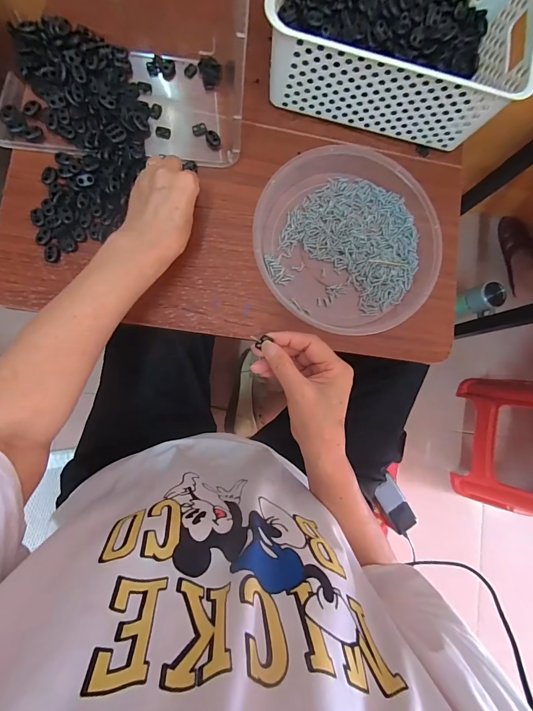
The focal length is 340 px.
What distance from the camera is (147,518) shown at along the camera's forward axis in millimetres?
269

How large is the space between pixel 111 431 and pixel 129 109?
0.410 metres

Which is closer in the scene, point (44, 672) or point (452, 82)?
point (44, 672)

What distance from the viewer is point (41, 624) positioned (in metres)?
0.181

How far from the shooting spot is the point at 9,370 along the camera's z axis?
27.4 cm

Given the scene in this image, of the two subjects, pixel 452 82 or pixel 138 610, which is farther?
pixel 452 82

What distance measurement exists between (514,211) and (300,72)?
1023 millimetres

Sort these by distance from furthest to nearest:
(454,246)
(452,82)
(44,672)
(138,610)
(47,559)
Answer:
(454,246) → (452,82) → (47,559) → (138,610) → (44,672)

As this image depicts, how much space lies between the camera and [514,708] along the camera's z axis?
21.5 centimetres

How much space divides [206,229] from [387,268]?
24.1cm

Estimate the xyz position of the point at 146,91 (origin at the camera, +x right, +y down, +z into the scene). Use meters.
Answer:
(-0.154, -0.338, 0.442)

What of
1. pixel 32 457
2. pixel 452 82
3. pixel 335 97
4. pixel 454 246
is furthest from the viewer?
pixel 454 246

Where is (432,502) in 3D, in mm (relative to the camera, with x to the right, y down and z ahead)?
(484, 430, 1007)

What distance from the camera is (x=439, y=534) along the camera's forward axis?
98.2 cm

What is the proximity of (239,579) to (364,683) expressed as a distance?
89 mm

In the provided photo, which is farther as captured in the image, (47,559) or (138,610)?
(47,559)

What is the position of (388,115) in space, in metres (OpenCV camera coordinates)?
(0.155, -0.307, 0.441)

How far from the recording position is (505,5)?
0.444m

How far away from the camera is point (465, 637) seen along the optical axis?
248 millimetres

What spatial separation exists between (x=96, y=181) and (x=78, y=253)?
89 mm

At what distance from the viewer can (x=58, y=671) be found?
0.543 feet

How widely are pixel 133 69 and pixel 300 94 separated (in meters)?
0.216

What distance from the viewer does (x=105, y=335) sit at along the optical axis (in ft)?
1.051
